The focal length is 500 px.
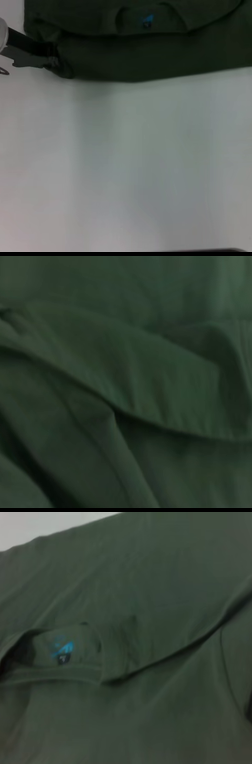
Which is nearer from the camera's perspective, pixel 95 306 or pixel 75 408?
pixel 75 408

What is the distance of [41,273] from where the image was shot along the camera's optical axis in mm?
280

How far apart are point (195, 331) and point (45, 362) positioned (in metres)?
0.11

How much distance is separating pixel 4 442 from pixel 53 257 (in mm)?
116

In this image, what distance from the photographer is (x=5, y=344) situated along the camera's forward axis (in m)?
0.24

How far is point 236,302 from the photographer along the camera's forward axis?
0.35 m

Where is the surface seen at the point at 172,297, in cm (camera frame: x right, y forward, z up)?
(2.9, 32.5, 5.3)

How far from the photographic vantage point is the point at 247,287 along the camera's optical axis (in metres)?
0.37

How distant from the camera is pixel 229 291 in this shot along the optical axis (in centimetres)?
35.4

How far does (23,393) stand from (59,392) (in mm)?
18

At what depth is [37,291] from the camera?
0.27 meters

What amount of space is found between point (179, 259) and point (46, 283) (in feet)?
0.34

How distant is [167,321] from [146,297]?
0.78 inches

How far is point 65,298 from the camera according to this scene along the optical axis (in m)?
0.28

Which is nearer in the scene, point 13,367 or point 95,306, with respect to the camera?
point 13,367

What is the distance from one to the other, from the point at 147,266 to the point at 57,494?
6.37 inches

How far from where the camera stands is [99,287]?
298 millimetres

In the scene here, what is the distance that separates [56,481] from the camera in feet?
0.76

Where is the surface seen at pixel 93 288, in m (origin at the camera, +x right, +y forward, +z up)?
(-0.019, 0.296, 0.054)

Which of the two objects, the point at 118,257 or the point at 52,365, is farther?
the point at 118,257

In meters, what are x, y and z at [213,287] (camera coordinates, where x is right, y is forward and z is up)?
(0.058, 0.346, 0.063)
